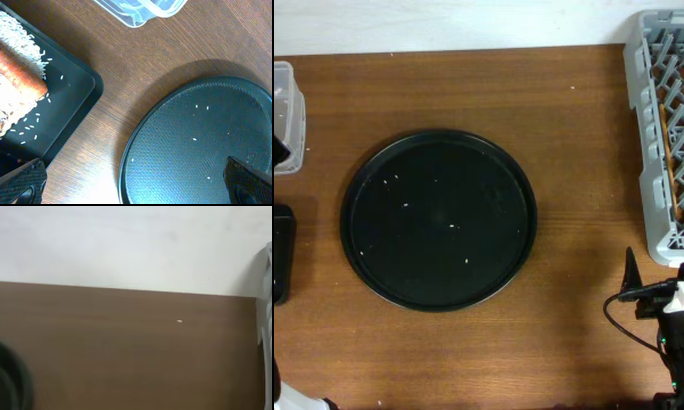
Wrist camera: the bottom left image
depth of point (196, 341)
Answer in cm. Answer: 48.1 centimeters
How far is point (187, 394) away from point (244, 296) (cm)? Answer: 28.3 centimeters
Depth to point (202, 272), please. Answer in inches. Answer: 23.8 inches
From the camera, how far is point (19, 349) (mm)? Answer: 490 millimeters
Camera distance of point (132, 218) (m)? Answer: 0.595 meters
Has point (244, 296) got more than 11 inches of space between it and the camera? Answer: yep
